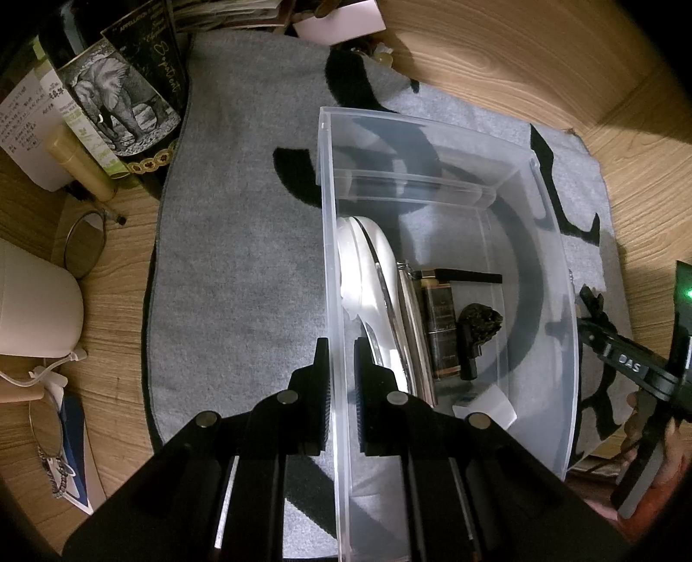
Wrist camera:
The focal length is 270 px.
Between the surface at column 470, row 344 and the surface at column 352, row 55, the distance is 9 inches.
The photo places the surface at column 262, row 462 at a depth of 2 inches.
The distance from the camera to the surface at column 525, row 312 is 7 inches.
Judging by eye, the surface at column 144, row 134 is 4 inches from the camera.
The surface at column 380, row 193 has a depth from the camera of 8 inches.
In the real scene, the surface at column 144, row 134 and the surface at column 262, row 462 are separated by 7 inches, point to point.
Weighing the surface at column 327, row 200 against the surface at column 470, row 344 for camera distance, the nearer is the surface at column 327, row 200.
